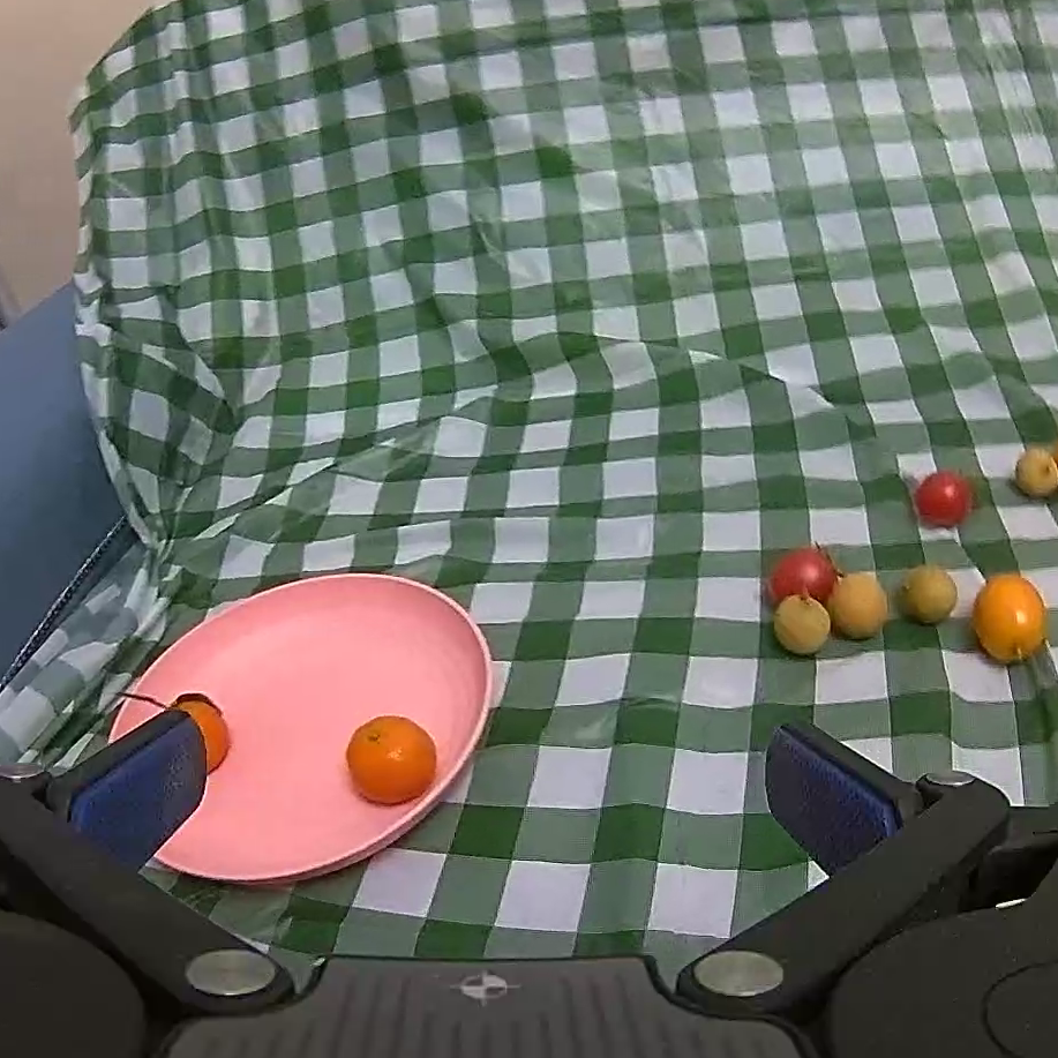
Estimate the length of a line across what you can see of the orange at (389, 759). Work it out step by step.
True size ≈ 3.9 cm
Endpoints: (349, 773), (433, 745)
Apparent size = √((433 − 349)² + (773 − 745)²) = 89 px
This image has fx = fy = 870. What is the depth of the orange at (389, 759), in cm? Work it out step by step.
Depth = focal length × true size / apparent size = 870 × 3.9 / 89 = 38.1 cm
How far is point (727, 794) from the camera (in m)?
0.328
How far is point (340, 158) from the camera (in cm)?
68.4
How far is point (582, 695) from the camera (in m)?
0.396
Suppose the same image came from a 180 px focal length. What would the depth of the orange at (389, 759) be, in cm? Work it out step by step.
Depth = focal length × true size / apparent size = 180 × 3.9 / 89 = 7.9 cm
